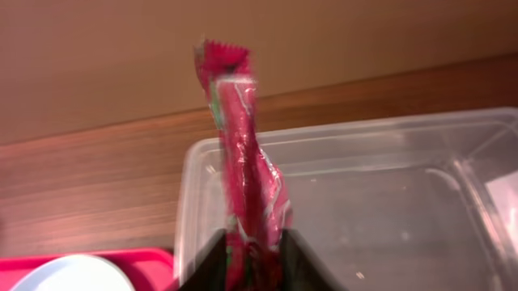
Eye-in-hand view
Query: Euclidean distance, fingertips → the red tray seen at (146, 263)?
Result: About 10.6 in.
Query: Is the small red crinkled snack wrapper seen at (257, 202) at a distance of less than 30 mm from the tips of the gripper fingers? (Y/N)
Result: Y.
